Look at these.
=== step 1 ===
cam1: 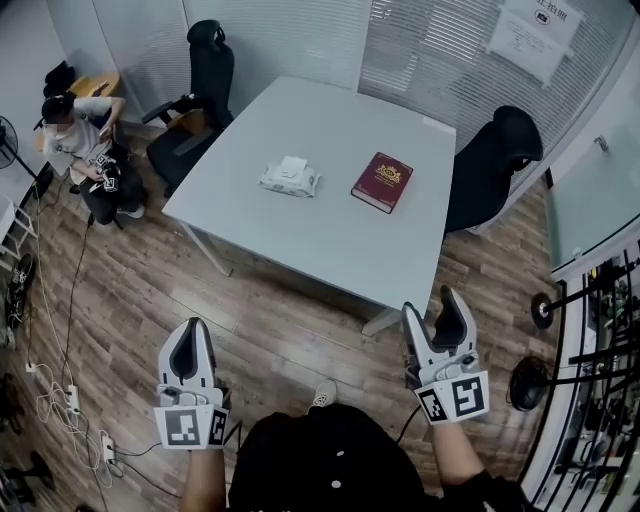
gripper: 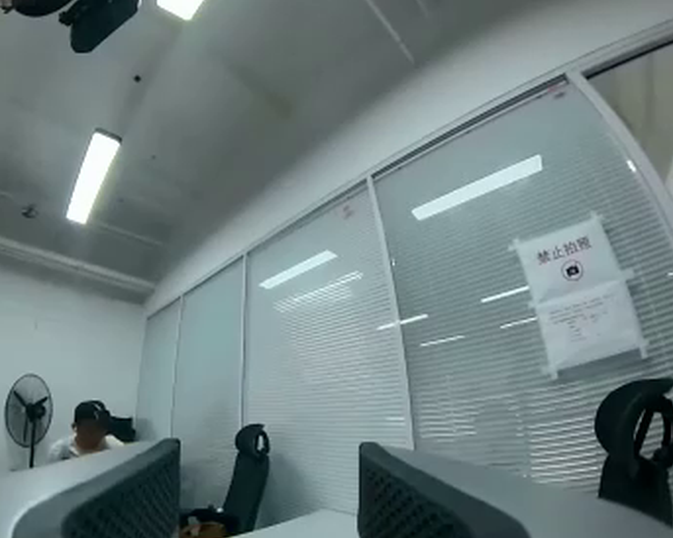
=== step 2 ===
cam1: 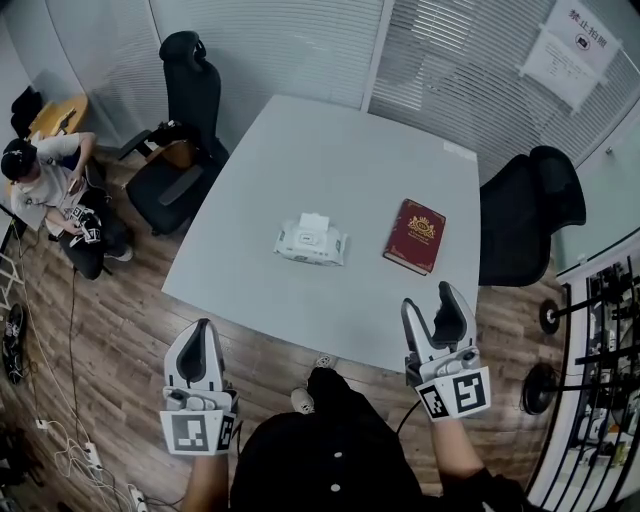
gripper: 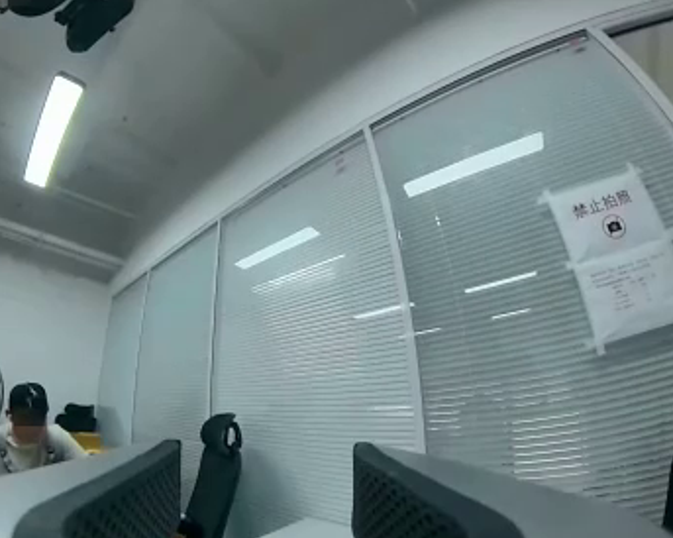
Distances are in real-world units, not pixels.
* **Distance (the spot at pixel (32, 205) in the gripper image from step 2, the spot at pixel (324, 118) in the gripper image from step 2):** 3.7 metres.
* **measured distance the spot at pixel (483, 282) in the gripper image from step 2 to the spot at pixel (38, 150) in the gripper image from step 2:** 2.8 metres.
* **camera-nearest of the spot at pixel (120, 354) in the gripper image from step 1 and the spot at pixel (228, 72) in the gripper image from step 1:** The spot at pixel (228, 72) in the gripper image from step 1.
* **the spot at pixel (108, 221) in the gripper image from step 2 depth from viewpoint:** 3.2 metres.
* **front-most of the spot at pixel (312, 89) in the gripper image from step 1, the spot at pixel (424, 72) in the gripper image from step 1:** The spot at pixel (424, 72) in the gripper image from step 1.
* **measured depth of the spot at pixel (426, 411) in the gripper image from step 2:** 0.9 metres.
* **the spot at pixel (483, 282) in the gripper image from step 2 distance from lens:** 0.9 metres.
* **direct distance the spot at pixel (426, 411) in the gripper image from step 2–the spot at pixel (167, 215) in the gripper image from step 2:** 2.7 metres.
